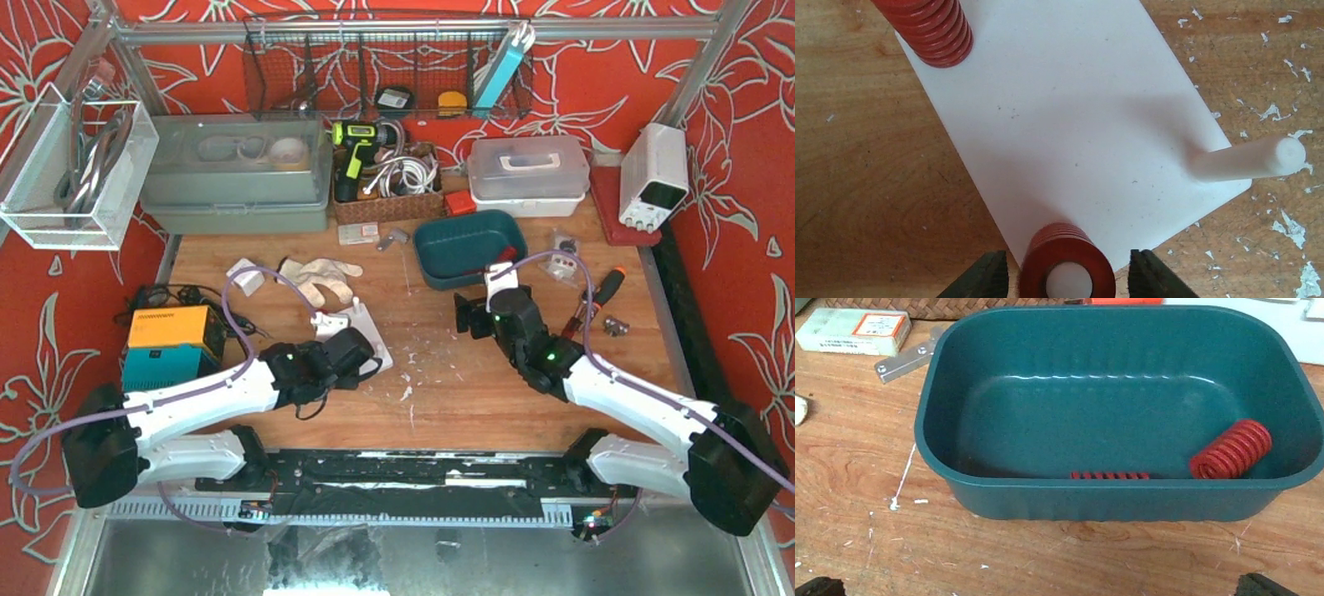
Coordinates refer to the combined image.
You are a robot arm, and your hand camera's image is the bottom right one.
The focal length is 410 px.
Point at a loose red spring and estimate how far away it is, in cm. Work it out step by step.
Position in the image: (1232, 448)
Opposite edges: (1217, 436), (1245, 472)
Size in pixels = sqrt((1245 - 1217)^2 + (472 - 436)^2) = 46 px
Physical size ≈ 3.0 cm
Depth = focal length * physical size / size in pixels = 410 * 3.0 / 46 = 26.7 cm
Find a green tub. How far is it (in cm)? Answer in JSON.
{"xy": [1123, 494], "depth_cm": 22.1}
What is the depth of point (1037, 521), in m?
0.275
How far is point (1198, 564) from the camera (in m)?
0.254
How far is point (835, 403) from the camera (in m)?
0.350
